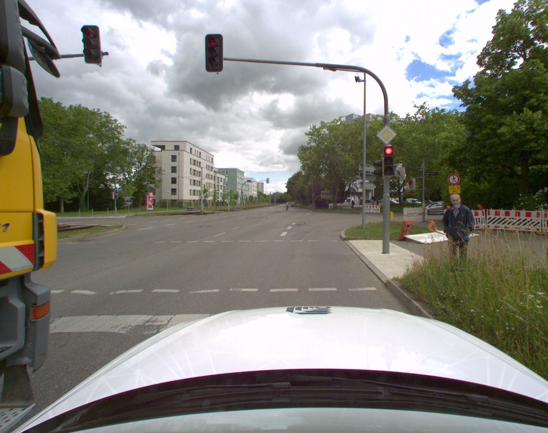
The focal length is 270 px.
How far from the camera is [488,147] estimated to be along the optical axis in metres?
13.0

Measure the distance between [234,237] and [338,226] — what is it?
270 inches

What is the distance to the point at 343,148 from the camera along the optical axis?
143ft

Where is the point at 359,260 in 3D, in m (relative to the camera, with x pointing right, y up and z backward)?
(2.27, -1.14, -7.05)

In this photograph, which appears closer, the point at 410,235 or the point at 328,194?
the point at 410,235

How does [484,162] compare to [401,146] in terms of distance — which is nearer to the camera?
[484,162]

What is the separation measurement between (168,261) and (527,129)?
15.2 meters

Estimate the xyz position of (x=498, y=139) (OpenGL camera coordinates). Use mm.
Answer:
(11462, 3876, -12598)

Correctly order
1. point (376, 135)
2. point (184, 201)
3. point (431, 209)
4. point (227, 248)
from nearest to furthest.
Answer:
point (376, 135)
point (227, 248)
point (431, 209)
point (184, 201)

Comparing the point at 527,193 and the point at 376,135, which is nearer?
the point at 376,135

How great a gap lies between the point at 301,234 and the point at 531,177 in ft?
46.1

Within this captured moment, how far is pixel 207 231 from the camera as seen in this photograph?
1536 cm

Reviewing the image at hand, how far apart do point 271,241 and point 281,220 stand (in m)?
11.9

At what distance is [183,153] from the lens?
74354 mm

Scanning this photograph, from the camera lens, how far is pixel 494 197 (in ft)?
49.9

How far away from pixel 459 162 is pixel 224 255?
1404 centimetres

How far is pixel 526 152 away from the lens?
13548 mm

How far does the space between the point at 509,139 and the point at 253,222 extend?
16697mm

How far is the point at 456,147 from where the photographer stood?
14250 mm

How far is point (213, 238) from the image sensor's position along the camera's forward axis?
12355mm

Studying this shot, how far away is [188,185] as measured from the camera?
3055 inches

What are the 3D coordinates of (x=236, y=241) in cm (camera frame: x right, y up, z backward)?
(-143, -96, -1128)

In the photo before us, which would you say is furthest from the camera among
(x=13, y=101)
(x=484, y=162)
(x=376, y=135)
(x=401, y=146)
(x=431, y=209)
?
(x=401, y=146)
